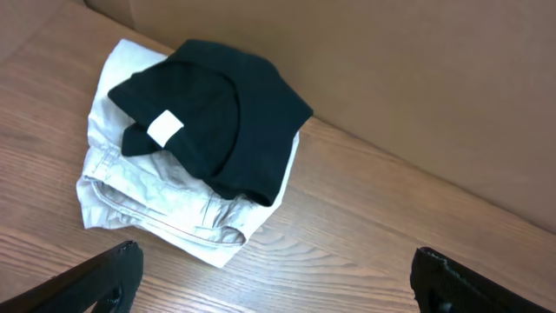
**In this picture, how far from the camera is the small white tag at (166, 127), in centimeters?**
31.3 cm

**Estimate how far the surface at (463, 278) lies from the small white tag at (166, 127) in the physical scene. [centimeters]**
30.4 cm

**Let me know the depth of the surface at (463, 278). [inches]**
2.8 in

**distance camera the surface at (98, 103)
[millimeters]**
362 mm

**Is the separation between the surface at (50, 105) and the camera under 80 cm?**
yes

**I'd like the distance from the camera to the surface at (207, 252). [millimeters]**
382 mm

